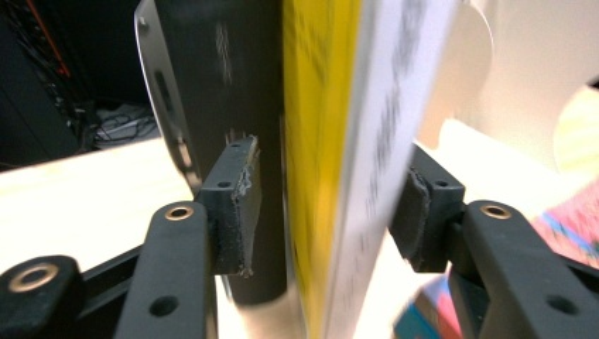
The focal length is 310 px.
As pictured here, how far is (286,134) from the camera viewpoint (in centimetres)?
13.5

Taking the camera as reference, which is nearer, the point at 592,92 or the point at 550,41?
the point at 550,41

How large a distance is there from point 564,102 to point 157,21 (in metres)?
0.329

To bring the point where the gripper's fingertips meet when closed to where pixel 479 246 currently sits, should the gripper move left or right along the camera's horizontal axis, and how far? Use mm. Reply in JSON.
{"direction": "right", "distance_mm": 28}

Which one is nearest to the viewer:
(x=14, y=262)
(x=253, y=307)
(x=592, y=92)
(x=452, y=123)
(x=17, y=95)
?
(x=253, y=307)

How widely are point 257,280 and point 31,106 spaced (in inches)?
57.00

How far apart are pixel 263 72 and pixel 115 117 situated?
194.9 cm

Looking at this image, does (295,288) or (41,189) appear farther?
(41,189)

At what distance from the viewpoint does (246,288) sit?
0.191m

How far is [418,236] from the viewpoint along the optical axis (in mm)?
80

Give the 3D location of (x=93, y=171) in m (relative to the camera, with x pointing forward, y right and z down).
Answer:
(0.330, -0.223, 0.002)

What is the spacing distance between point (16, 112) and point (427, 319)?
153.1cm

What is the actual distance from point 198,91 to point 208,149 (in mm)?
26

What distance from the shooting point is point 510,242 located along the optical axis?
0.202 feet

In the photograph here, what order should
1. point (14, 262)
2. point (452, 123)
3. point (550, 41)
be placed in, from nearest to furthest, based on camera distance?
point (14, 262) → point (550, 41) → point (452, 123)

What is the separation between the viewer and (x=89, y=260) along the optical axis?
23.9 centimetres

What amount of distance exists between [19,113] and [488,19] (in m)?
1.515

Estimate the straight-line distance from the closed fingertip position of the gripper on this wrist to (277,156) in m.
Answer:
0.035

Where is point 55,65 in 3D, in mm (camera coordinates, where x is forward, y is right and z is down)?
(1461, -1171, -501)

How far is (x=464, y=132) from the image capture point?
0.361 metres

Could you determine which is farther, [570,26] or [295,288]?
[570,26]

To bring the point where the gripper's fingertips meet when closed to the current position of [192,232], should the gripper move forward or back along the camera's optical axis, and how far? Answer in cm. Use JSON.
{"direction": "back", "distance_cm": 4.5}

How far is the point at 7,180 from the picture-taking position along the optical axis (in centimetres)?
32.5

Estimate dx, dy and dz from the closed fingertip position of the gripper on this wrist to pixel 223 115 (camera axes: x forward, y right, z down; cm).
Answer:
(0.8, -3.9, -2.3)

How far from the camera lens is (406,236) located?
0.086 meters

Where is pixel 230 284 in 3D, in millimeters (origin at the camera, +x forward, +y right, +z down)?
(192, -43, 72)

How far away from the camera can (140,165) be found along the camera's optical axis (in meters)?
0.335
